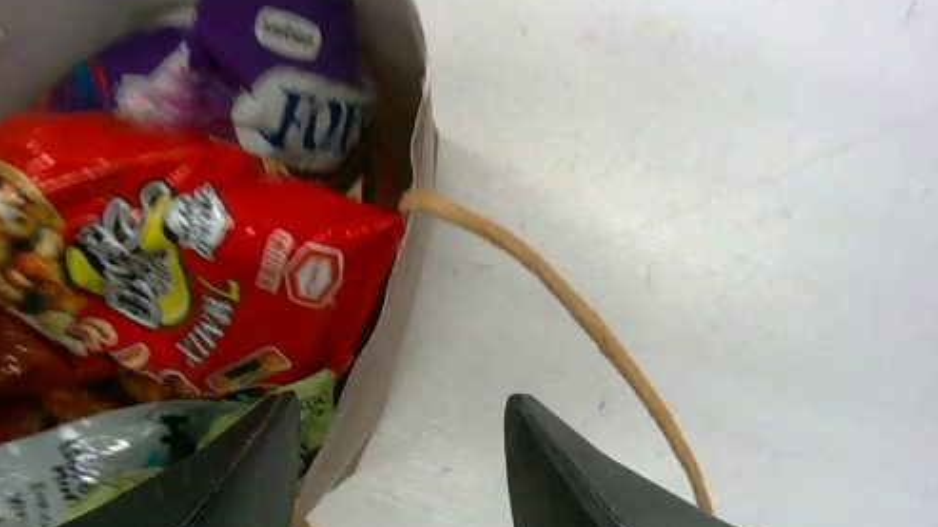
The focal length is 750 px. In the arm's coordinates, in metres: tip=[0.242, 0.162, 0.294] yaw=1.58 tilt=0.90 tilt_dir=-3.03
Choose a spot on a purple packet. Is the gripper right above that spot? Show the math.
Purple packet: at (274, 33)
Where the gripper would land: (465, 363)
Gap right in the picture: about -0.044 m
Gap up in the picture: about 0.101 m
Picture right, in the arm's axes = (cos(yaw), sin(yaw)) = (cos(1.58), sin(1.58)) = (-0.009, 1.000)
Picture up, in the arm's axes = (-sin(yaw), cos(yaw)) = (-1.000, -0.009)
Move = gap right * picture right + gap up * picture up = -0.044 * (-0.009, 1.000) + 0.101 * (-1.000, -0.009) = (-0.101, -0.045) m
Goal = tip + move = (0.242, 0.162) + (-0.101, -0.045) = (0.141, 0.117) m
Length of the move = sqrt((-0.101)^2 + (-0.045)^2) = 0.111 m
Lined up (within 0.02 m)? 0.111 >= 0.02, so no
